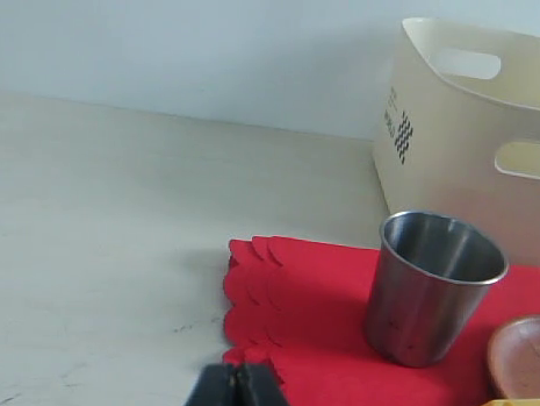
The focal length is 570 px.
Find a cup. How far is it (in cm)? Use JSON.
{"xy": [433, 287], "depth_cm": 31.9}
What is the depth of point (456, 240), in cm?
36.3
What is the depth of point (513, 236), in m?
0.450
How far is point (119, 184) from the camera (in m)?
0.516
